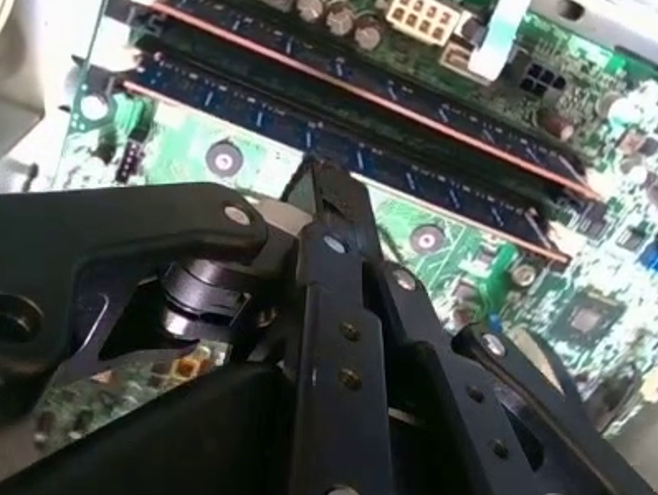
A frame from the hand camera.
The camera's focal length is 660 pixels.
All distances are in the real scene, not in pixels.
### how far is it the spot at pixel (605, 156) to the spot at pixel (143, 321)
approximately 171 millimeters

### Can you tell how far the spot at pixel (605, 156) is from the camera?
approximately 217 millimeters

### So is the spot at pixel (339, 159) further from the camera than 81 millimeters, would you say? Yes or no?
yes

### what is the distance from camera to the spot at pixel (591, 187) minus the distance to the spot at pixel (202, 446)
approximately 125 millimeters

